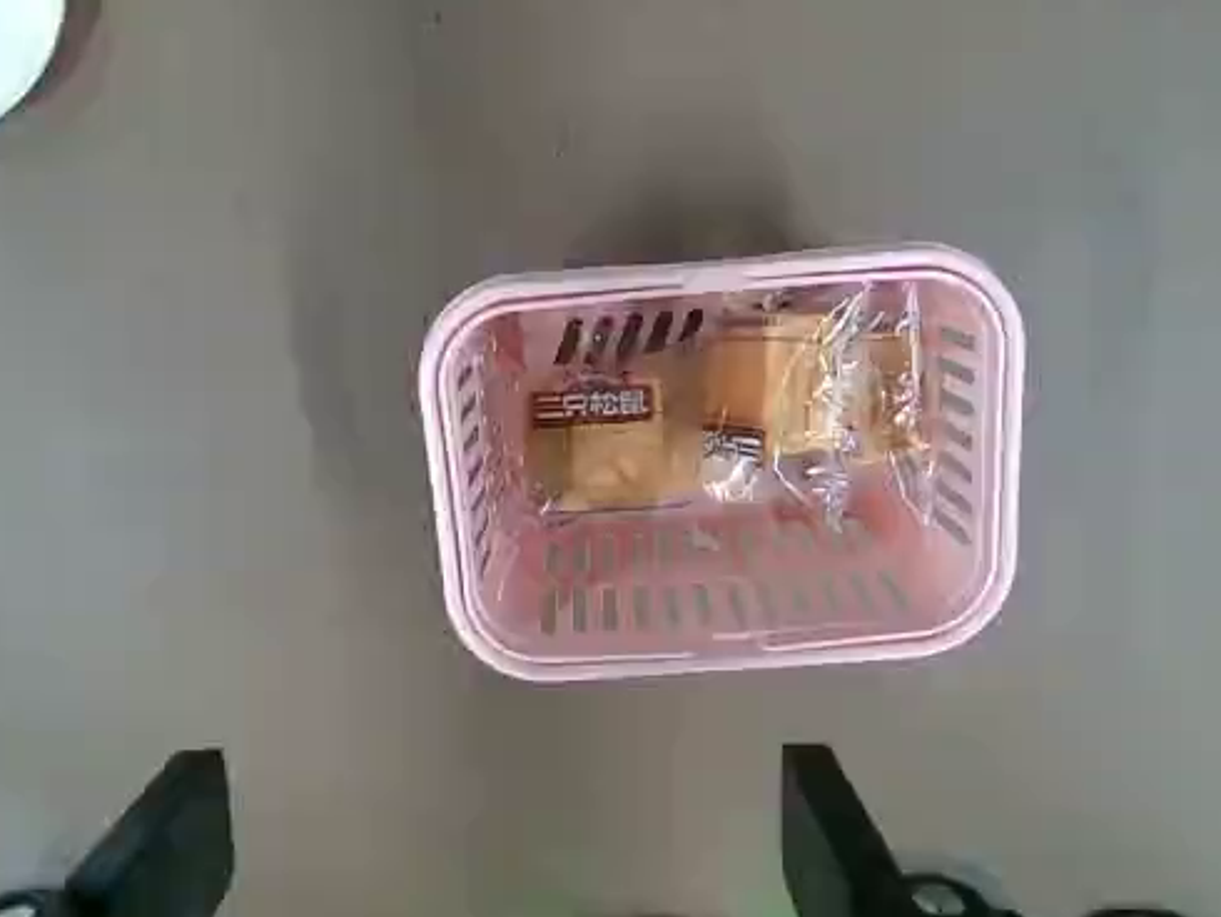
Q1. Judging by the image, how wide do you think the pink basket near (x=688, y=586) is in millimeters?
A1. 278

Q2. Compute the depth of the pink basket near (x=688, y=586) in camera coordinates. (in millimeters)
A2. 540

